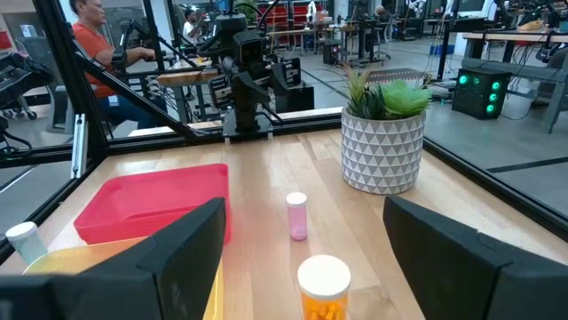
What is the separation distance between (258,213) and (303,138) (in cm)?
33.4

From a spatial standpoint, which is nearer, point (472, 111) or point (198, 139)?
point (198, 139)

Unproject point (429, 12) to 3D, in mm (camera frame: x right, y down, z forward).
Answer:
(2556, -2524, 4901)

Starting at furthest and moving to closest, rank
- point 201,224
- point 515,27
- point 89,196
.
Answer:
point 515,27
point 89,196
point 201,224

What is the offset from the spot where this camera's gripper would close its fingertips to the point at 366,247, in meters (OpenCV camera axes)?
(0.097, 0.094, 0.254)

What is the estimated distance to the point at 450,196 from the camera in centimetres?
45.4

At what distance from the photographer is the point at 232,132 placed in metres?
0.74

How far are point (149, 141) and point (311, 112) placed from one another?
1.557 ft

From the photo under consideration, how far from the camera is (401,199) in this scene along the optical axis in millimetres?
100

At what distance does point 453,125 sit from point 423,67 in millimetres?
1601

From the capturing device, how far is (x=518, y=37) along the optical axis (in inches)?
122.83

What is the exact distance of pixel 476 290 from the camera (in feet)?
0.21

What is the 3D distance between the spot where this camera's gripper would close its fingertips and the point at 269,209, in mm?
354

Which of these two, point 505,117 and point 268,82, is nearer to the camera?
point 268,82

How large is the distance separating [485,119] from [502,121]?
17.9 centimetres

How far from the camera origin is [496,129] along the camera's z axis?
10.747 feet

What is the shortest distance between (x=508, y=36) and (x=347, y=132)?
395.0 cm

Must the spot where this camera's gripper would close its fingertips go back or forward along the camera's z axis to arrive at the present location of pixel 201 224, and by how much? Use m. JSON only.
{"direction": "back", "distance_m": 0.031}

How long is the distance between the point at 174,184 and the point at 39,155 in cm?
50.5

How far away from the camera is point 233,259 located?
1.184ft

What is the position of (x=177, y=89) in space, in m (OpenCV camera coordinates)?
(-0.833, -0.549, 2.254)

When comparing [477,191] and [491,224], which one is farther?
[477,191]

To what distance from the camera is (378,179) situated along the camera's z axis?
1.515ft

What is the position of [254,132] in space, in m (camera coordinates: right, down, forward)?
(-0.073, -0.067, 0.741)

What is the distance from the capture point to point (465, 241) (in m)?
0.07

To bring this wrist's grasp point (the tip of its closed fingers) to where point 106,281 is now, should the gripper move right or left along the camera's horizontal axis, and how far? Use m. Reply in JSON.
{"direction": "left", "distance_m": 0.037}

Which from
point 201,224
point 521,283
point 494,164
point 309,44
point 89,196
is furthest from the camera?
point 309,44
